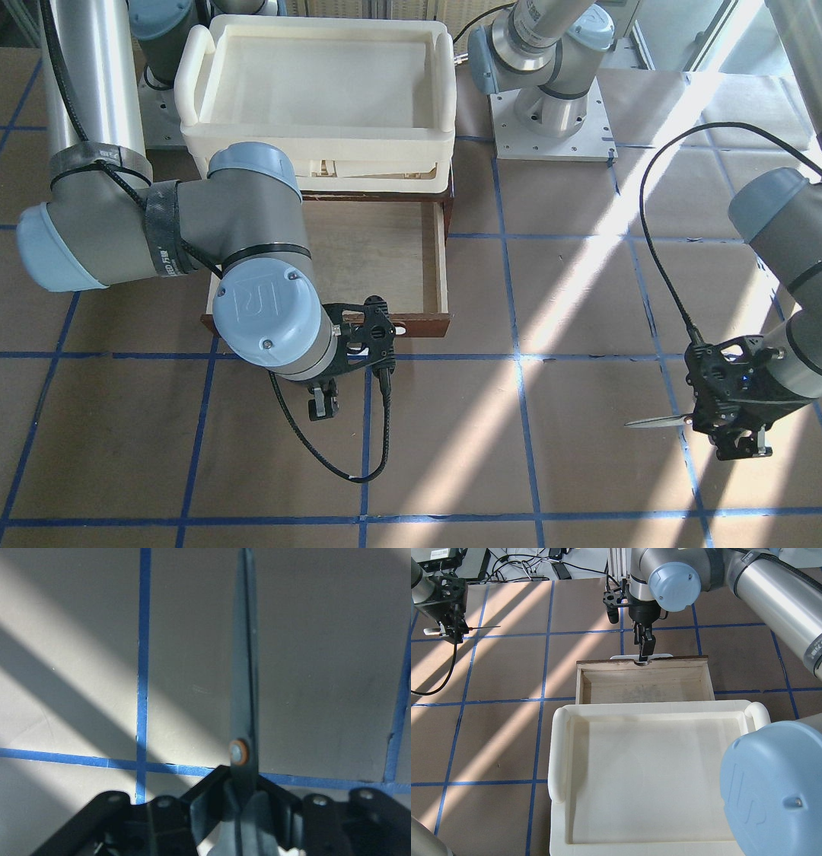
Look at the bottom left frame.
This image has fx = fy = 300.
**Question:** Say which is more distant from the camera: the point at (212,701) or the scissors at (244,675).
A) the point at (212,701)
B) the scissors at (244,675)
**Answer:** A

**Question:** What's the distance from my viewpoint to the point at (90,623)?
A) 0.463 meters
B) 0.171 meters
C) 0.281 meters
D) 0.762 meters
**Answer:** C

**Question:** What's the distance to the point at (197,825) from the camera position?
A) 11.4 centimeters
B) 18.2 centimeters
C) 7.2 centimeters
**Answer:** A

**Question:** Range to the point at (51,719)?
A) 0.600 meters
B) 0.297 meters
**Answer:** B

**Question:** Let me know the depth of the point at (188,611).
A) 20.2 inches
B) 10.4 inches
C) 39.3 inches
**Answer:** B

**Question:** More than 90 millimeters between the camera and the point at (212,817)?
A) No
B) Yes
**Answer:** B

